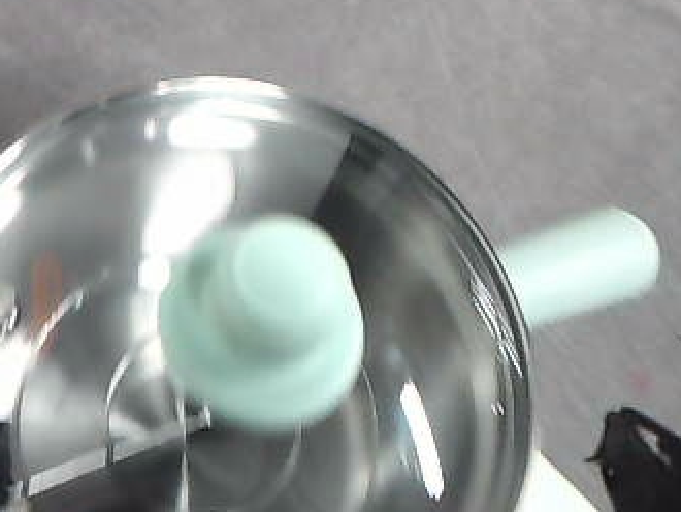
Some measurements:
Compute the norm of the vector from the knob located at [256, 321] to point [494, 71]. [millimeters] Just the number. 344
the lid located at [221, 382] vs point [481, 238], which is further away point [481, 238]
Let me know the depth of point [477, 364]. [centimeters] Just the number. 26.6
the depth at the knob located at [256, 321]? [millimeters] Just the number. 199
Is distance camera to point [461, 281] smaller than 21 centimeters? No.
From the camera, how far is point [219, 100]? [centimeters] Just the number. 26.6
